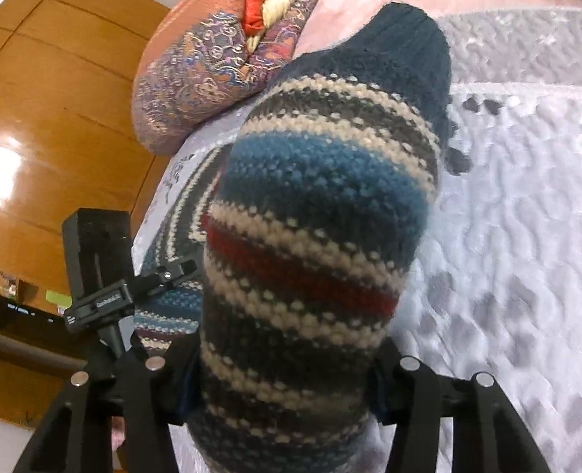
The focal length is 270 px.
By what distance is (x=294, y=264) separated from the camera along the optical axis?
79 mm

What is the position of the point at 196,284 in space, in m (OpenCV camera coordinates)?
(-0.077, 0.039, 0.210)

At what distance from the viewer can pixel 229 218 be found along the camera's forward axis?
0.301 feet

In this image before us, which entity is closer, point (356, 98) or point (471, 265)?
point (356, 98)

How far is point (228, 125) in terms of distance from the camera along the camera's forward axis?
49.7 centimetres

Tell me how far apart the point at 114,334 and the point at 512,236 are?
1.020ft

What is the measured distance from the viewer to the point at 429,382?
0.222 ft

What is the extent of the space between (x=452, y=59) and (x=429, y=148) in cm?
22.0

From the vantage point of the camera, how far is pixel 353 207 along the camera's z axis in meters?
0.08

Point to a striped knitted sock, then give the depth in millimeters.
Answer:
(304, 239), 78 millimeters

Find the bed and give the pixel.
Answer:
[524,221]

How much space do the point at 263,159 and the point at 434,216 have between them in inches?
5.67

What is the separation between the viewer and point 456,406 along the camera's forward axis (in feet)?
0.20

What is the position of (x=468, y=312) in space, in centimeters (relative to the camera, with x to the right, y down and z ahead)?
(10.9, 4.5, 13.4)

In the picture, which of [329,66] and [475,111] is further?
[475,111]

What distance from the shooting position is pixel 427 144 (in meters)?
0.09

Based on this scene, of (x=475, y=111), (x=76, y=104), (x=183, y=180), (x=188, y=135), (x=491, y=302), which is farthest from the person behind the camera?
(x=76, y=104)

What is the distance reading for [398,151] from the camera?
0.08 meters

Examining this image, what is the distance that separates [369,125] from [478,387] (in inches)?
3.67
